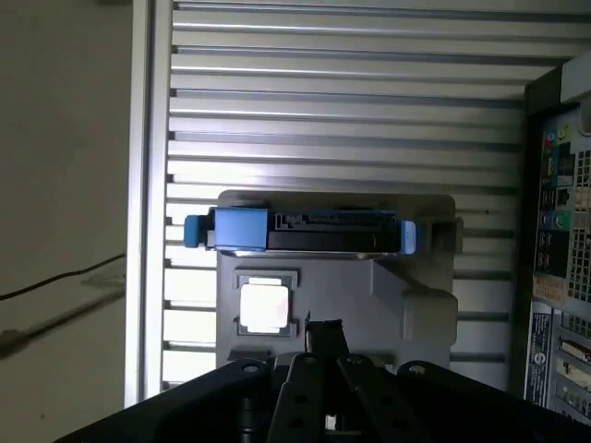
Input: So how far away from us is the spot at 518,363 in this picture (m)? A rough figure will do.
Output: 0.32 m
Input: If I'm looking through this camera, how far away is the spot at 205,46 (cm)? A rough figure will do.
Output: 34 cm
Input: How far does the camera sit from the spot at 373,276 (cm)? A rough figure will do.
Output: 33 cm
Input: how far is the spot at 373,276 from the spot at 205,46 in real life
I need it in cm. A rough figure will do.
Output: 26 cm
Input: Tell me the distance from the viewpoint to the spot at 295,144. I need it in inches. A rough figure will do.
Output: 13 in
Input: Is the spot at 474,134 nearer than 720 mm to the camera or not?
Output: yep
